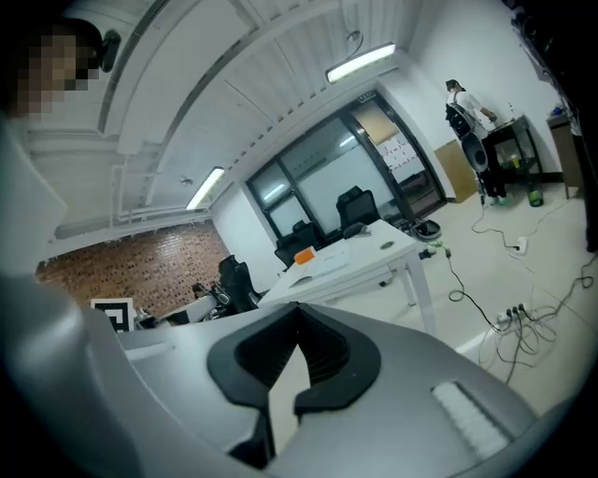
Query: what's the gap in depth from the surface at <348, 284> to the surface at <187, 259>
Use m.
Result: 1.89 m
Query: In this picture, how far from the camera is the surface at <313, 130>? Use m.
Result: 2.46 m
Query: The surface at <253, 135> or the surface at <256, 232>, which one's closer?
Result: The surface at <253, 135>
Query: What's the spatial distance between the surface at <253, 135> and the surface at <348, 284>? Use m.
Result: 2.83 m
